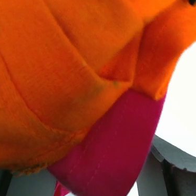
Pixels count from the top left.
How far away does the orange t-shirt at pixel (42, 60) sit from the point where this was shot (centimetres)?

4.8

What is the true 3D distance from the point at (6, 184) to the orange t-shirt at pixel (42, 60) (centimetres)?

4.3

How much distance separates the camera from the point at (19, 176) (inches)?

2.9

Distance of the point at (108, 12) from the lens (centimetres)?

5.3

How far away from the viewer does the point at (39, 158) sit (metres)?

0.060

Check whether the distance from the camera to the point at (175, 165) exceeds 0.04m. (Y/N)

Y

